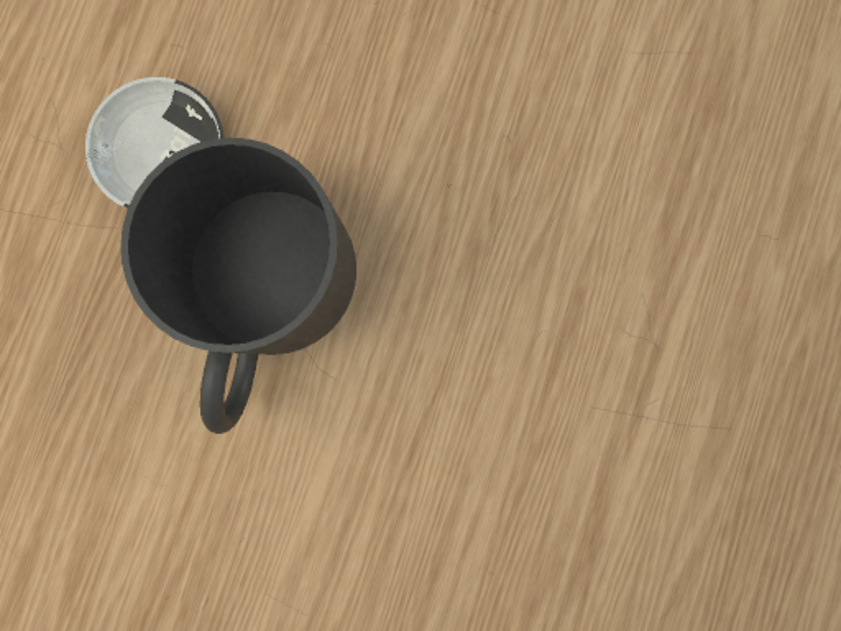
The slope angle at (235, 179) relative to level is 90°.
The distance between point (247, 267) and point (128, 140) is 9.3 cm.
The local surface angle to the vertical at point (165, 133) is 90°.
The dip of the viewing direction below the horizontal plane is 86°.
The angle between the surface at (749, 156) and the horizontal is 0°.
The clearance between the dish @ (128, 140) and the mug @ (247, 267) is 0.7 cm.
